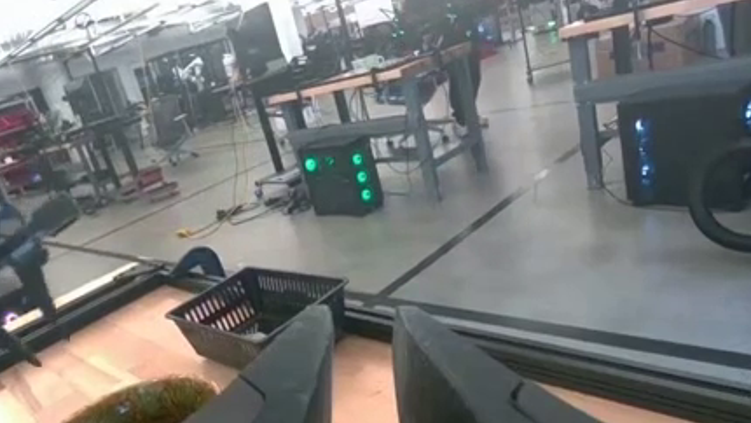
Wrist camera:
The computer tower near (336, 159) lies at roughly thirteen feet from the camera.
